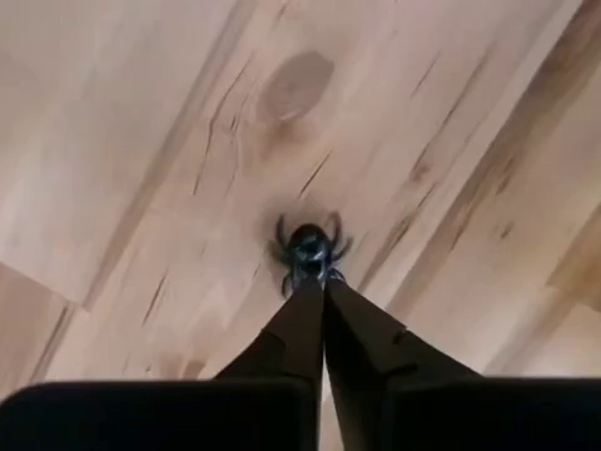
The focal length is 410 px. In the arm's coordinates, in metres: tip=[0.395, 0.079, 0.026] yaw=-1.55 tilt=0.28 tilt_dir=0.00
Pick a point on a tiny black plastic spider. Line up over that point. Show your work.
Tiny black plastic spider: at (307, 246)
Going straight down, the gripper lands at: (319, 273)
Gap right in the image ≈ -0.004 m
Gap up in the image ≈ 0.009 m
Image right, in the arm's axes = (cos(yaw), sin(yaw)) = (cos(-1.55), sin(-1.55)) = (0.021, -1.000)
Image up, in the arm's axes = (-sin(yaw), cos(yaw)) = (1.000, 0.021)
Move = gap right × image right + gap up × image up = -0.004 × (0.021, -1.000) + 0.009 × (1.000, 0.021) = (0.009, 0.004) m
Target = tip + move = (0.395, 0.079) + (0.009, 0.004) = (0.404, 0.083) m
Distance to move = √(0.009² + 0.004²) = 0.010 m
Already lined up (within 0.02 m)? 0.010 < 0.02, so yes
